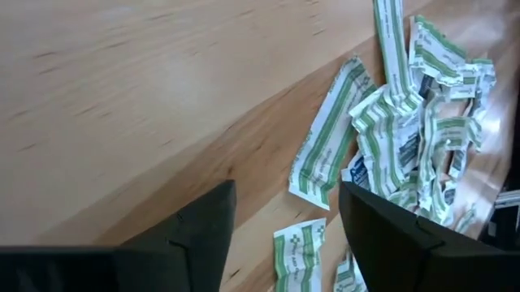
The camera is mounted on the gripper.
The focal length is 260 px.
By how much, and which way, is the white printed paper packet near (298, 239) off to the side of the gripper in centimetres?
Close to 0.9 centimeters to the right.
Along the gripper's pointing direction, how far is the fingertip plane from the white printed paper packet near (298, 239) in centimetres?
1.4 centimeters ahead.
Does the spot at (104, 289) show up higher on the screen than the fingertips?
No.
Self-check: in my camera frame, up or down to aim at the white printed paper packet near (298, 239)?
It has to go down to point at the white printed paper packet near (298, 239).
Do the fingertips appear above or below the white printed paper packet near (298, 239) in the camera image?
The fingertips appear above the white printed paper packet near (298, 239) in the camera image.
